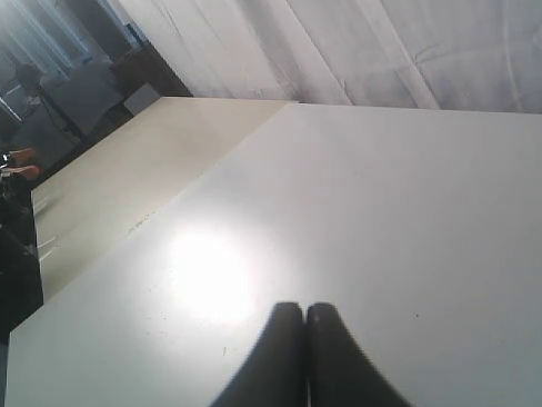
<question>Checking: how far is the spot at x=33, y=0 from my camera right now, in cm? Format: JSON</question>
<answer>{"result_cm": 463.9}</answer>
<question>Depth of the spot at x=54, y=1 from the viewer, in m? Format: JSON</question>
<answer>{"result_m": 4.671}</answer>
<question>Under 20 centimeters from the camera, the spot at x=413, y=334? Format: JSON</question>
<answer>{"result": false}</answer>
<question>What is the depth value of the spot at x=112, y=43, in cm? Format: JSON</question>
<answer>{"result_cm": 483.9}</answer>
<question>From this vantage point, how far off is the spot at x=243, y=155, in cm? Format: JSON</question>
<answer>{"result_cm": 119.2}</answer>
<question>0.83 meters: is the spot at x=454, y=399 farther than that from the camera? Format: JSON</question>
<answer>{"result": false}</answer>
